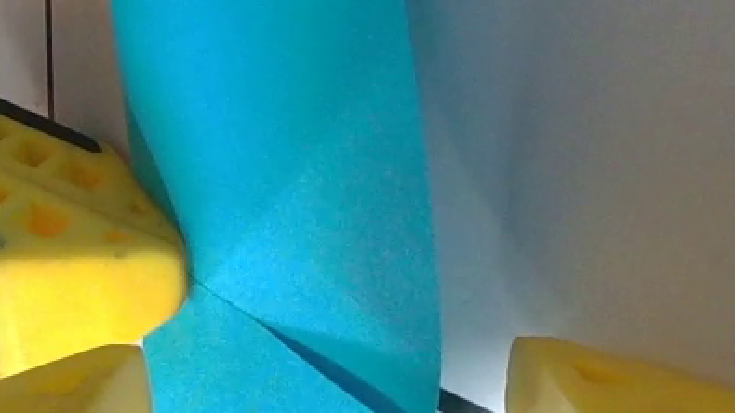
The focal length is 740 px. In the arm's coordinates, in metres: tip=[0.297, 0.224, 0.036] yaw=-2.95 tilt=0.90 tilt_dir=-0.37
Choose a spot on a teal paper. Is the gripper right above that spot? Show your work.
Teal paper: at (261, 21)
Spot straight below the gripper: (408, 346)
Offset right in the image ≈ -0.024 m
Offset up in the image ≈ 0.048 m
Image right, in the arm's axes = (cos(yaw), sin(yaw)) = (cos(-2.95), sin(-2.95)) = (-0.982, -0.190)
Image up, in the arm's axes = (-sin(yaw), cos(yaw)) = (0.190, -0.982)
Move = offset right × image right + offset up × image up = -0.024 × (-0.982, -0.190) + 0.048 × (0.190, -0.982) = (0.033, -0.043) m
New position = tip + move = (0.297, 0.224) + (0.033, -0.043) = (0.330, 0.181) m
Length of the move = √(0.033² + (-0.043)²) = 0.054 m
Lined up (within 0.02 m)? 0.054 ≥ 0.02, so no
